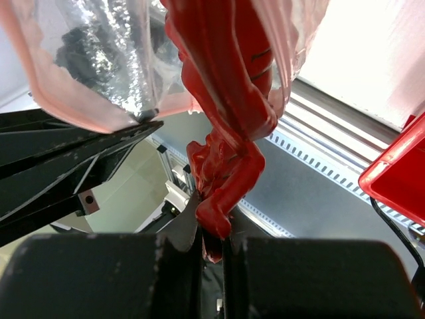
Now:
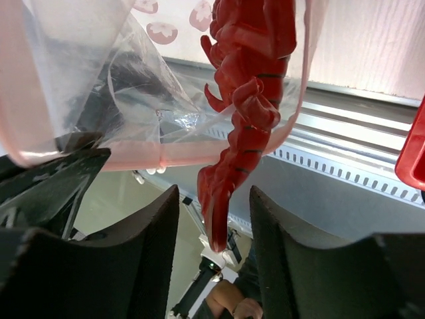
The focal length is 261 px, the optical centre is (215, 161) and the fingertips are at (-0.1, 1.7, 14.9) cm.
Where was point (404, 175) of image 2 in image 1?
[364, 184]
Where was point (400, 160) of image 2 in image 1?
[366, 173]
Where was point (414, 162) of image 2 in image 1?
[375, 178]
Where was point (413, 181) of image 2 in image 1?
[368, 191]
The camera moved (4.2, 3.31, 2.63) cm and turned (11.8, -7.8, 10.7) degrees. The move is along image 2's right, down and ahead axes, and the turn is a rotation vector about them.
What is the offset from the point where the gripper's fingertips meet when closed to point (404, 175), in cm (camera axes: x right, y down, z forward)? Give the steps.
In image 1: (364, 184)
Lens distortion: small
Without the rotation = (364, 184) rotated by (-11.8, 7.8, -10.7) degrees = (428, 209)
Parallax in y = 209 − 175 = 34 px
Pixels from centre = 209 − 161 = 48 px
Depth = (focal length × move down − pixels from centre × move ahead) / parallax = (261 × 3.31 − 48 × 2.63) / 34 = (863.91 − 126.24) / 34 = 737.67 / 34 = 21.7 cm
Right of the camera ≈ 16.0 cm
Down from the camera ≈ 1.2 cm
Offset = (right, down, depth) − fingertips = (16.0, 1.2, 21.7) − (-0.1, 1.7, 14.9) = (16.1, -0.5, 6.8) cm
Between the fingers? no
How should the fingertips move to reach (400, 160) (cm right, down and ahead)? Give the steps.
In image 1: (366, 173)
Lens distortion: small
Without the rotation = (366, 173) rotated by (-11.8, 7.8, -10.7) degrees = (427, 196)
Parallax in y = 196 − 160 = 36 px
Pixels from centre = 196 − 161 = 35 px
Depth = (focal length × move down − pixels from centre × move ahead) / parallax = (261 × 3.31 − 35 × 2.63) / 36 = (863.91 − 92.05) / 36 = 771.86 / 36 = 21.4 cm
Right of the camera ≈ 15.5 cm
Down from the camera ≈ -0.1 cm
Offset = (right, down, depth) − fingertips = (15.5, -0.1, 21.4) − (-0.1, 1.7, 14.9) = (15.6, -1.8, 6.5) cm
Between the fingers? no
